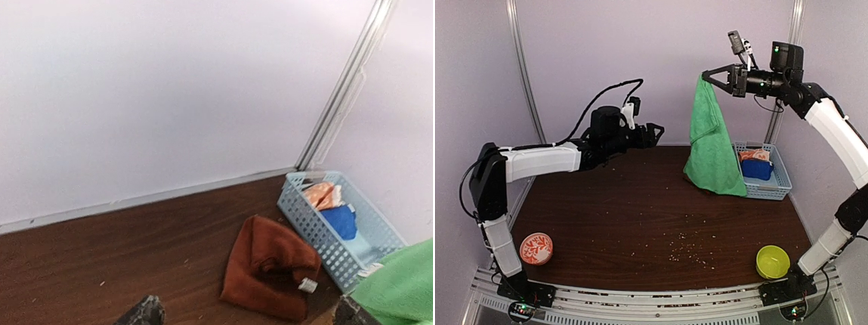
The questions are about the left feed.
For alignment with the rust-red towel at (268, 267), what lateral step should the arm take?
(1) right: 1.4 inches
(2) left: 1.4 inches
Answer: 1
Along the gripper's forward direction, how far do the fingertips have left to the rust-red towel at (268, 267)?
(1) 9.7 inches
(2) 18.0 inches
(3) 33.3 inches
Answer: 1
